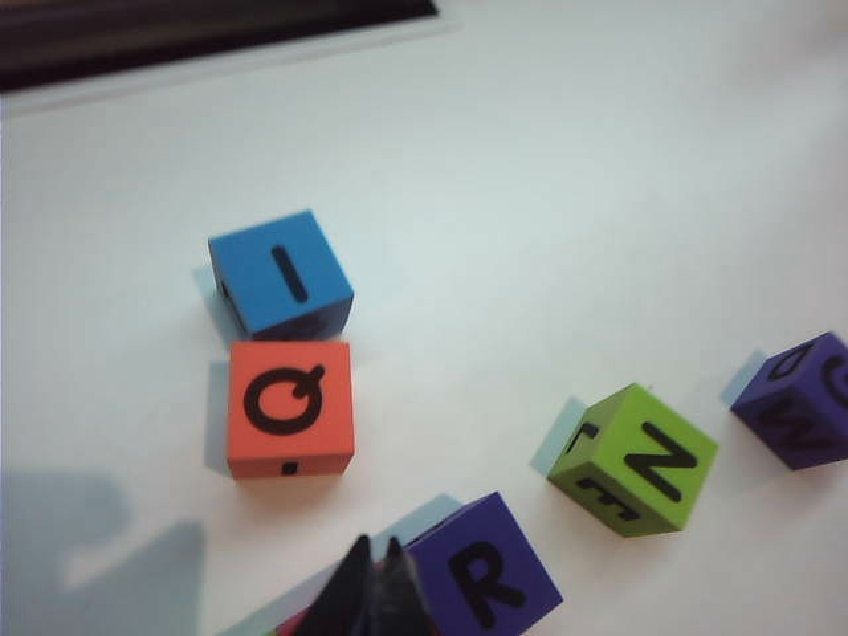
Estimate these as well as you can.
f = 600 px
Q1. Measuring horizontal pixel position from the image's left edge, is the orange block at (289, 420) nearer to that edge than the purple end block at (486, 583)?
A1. yes

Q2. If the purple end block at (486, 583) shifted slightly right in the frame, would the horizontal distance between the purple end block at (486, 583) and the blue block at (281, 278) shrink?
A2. no

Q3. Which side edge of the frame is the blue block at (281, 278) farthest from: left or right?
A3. right

